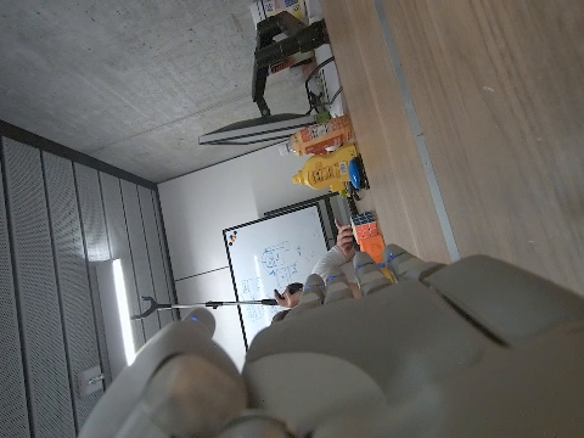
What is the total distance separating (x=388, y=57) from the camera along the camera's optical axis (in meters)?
0.296

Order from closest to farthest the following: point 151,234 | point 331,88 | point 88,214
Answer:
point 331,88
point 88,214
point 151,234

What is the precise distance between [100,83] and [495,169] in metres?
1.606

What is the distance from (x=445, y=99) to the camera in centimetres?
20.7

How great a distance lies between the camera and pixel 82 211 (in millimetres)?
1595

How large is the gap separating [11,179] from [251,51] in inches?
51.88

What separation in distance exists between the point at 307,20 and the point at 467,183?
96.9cm

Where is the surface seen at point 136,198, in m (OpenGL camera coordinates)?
(-1.263, 0.147, -2.121)

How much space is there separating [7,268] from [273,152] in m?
1.794

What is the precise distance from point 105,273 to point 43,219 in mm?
417

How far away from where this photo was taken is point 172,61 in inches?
49.92

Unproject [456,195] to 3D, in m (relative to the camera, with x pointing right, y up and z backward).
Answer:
(0.129, 0.017, -0.222)

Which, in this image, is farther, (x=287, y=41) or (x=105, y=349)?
(x=105, y=349)

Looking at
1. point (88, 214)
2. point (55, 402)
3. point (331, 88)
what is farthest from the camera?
point (88, 214)

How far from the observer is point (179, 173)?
236.2 cm

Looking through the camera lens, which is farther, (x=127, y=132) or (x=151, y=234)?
(x=151, y=234)

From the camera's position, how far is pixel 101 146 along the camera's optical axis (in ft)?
5.586

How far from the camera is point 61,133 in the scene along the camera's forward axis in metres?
1.483

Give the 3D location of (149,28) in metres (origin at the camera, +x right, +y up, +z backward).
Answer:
(-0.583, 0.706, -1.093)

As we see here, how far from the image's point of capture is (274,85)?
5.469 ft

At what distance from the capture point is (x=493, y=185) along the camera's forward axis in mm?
175

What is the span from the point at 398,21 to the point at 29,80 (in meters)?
1.574

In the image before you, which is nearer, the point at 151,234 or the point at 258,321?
the point at 258,321
